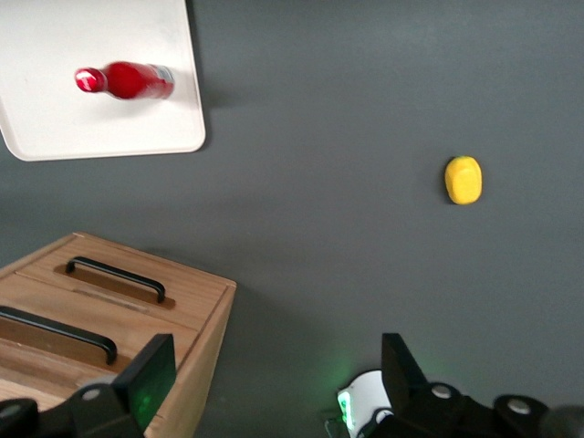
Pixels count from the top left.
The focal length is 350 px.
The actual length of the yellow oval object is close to 7.6 centimeters.
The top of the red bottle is 18.4 centimeters above the table.
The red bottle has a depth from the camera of 44.8 centimeters.
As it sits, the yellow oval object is 4.1 centimeters tall.
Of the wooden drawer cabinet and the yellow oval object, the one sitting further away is the yellow oval object.
